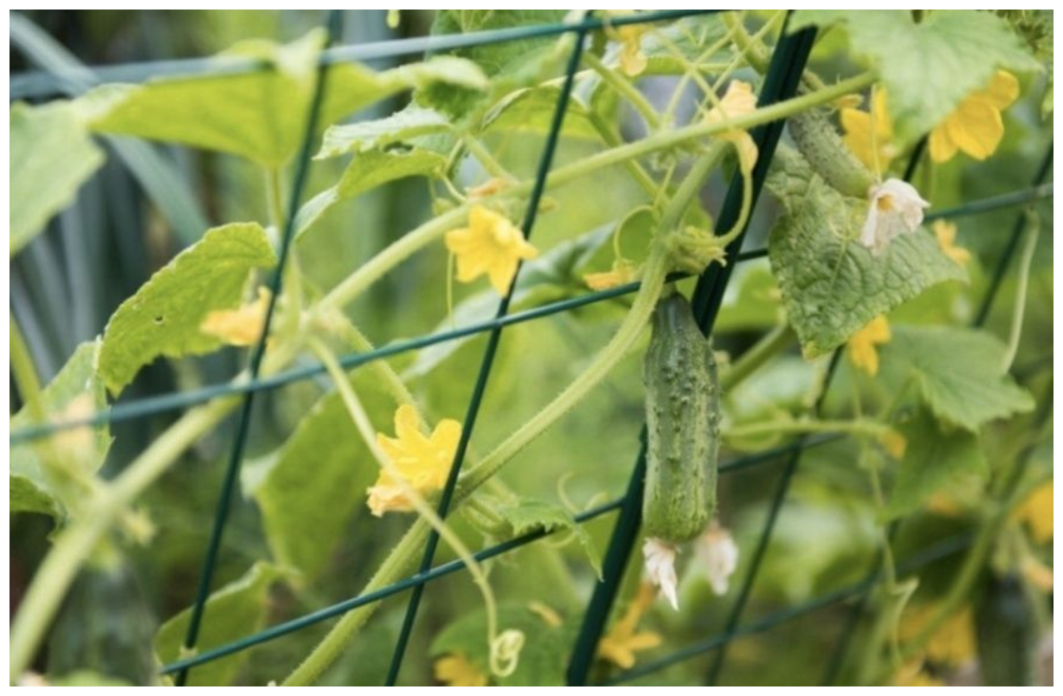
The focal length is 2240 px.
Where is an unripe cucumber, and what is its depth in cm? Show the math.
Pixel: (681, 425)
Endpoints: (681, 296), (681, 542)
Apparent span = 542 - 296 = 246 px
True span ≈ 10.5 cm
Depth = focal length · true span / apparent span = 2240 · 10.5 / 246 = 95.6 cm
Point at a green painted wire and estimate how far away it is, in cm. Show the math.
Pixel: (432, 340)
Endpoints: (8, 436), (1050, 191)
Apparent span = √((1050 - 8)² + (436 - 191)²) = 1070 px
True span ≈ 40.4 cm
Depth = focal length · true span / apparent span = 2240 · 40.4 / 1070 = 84.6 cm
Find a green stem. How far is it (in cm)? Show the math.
Pixel: (584, 170)
Endpoints: (324, 298), (873, 72)
Apparent span = √((873 - 324)² + (298 - 72)²) = 594 px
True span ≈ 23.9 cm
Depth = focal length · true span / apparent span = 2240 · 23.9 / 594 = 90.1 cm
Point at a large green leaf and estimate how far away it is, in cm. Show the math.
Pixel: (267, 99)
Endpoints: (95, 125), (477, 70)
Apparent span = √((477 - 95)² + (125 - 70)²) = 386 px
True span ≈ 13.5 cm
Depth = focal length · true span / apparent span = 2240 · 13.5 / 386 = 78.3 cm
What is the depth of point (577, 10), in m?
0.901
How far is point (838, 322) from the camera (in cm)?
97.8
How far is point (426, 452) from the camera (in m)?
0.939
